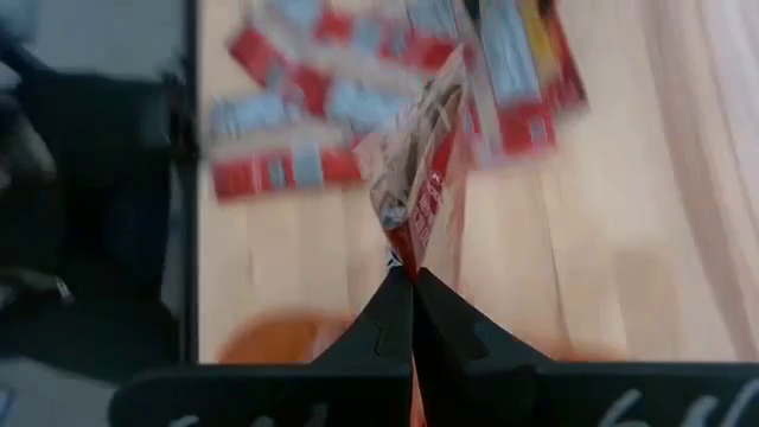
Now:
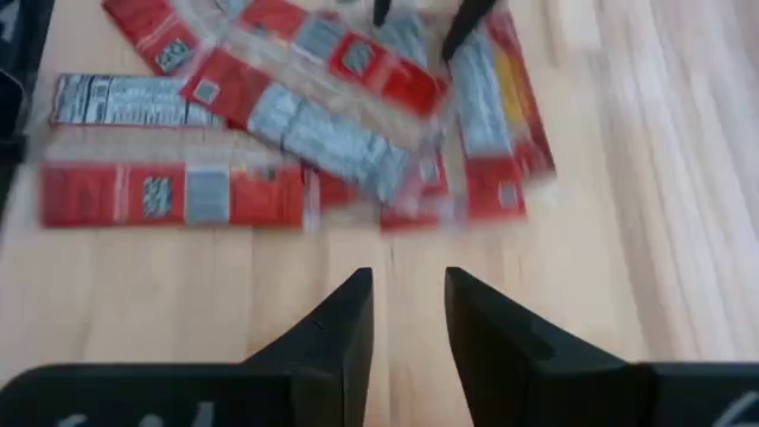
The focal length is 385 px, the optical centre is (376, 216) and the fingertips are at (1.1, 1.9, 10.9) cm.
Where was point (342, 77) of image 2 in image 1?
[386, 61]
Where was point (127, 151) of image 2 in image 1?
[256, 145]
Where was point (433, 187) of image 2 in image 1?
[469, 136]
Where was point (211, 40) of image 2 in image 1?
[295, 57]
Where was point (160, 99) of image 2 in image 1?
[270, 107]
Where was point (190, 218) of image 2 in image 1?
[299, 183]
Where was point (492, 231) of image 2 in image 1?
[532, 165]
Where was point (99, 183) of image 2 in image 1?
[243, 169]
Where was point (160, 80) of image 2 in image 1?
[268, 94]
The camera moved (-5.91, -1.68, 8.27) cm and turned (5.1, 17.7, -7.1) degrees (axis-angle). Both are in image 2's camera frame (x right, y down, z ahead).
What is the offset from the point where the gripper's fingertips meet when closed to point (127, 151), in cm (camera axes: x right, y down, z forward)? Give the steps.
Match in image 1: (256, 145)
Lens distortion: small
With the camera's turn undone = (256, 145) rotated by (-5.1, -17.7, 7.1) degrees = (120, 147)
Shift in x = 120 − 127 = -7 px, too small to triangulate
Estimated depth ≈ 24.0 cm
Right of the camera ≈ -15.7 cm
Down from the camera ≈ -4.1 cm
From the fingertips = (right, down, depth) − fingertips = (-15.7, -4.1, 24.0) − (1.1, 1.9, 10.9) = (-16.8, -6.0, 13.1) cm
Between the fingers? no
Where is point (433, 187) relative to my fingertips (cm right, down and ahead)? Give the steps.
Match in image 1: (469, 136)
Lens distortion: small
With the camera's turn undone = (469, 136) rotated by (-5.1, -17.7, 7.1) degrees = (355, 177)
Shift in x = 355 − 433 = -78 px
Pixels from centre = 355 − 376 = -21 px
Depth = (focal length × move right − pixels from centre × move ahead) / shift = (385 × (-5.91) − (-21) × 8.27) / (-78) = (-2275.35 − (-173.67)) / (-78) = -2101.68 / (-78) = 26.9 cm
Right of the camera = (x − centre x) × depth / focal length = (433 − 376) × 26.9 / 385 = 4.0 cm
Down from the camera = (y − centre y) × depth / focal length = (187 − 216) × 26.9 / 385 = -2.0 cm
From the fingertips = (right, down, depth) − fingertips = (4.0, -2.0, 26.9) − (1.1, 1.9, 10.9) = (2.9, -3.9, 16.0) cm
Between the fingers? no
